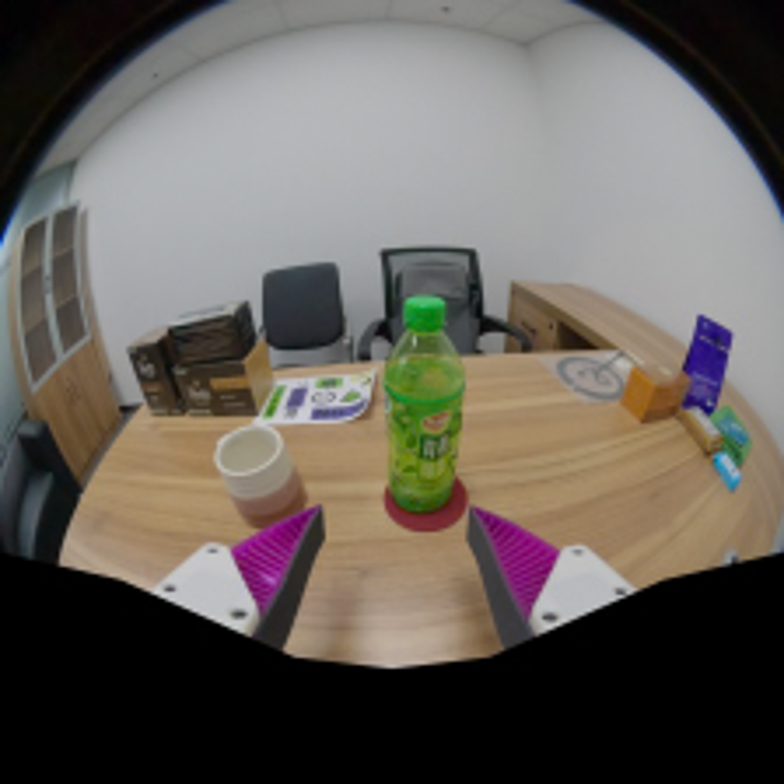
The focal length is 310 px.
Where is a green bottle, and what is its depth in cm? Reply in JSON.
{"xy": [425, 414], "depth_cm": 22.1}
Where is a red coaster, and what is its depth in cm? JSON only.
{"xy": [432, 519], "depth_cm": 28.3}
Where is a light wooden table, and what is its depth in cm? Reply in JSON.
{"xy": [596, 439], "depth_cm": 36.3}
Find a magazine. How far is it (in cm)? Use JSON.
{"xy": [316, 397], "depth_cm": 49.2}
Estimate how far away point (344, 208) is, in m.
1.331
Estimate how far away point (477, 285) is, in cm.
117.9
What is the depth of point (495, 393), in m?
0.482
